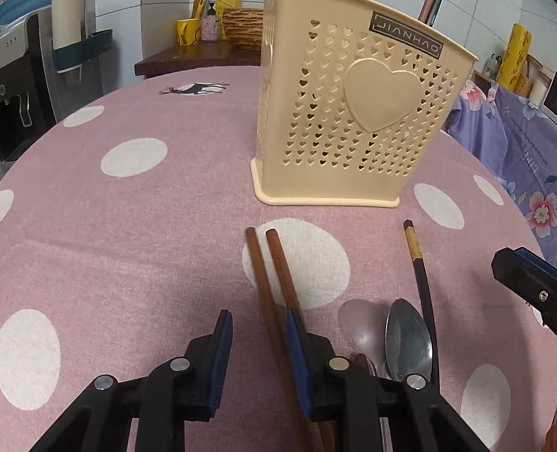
The z-distance from the camera to the pink polka-dot counter at (125, 238) is 15.5 centimeters.
The camera's distance to the spot at (287, 145) is greater than its distance to the steel spoon at (408, 340) by 3.9 centimeters.
As the crow flies, the steel spoon at (408, 340) to the spot at (306, 437) is 7.7 centimeters.
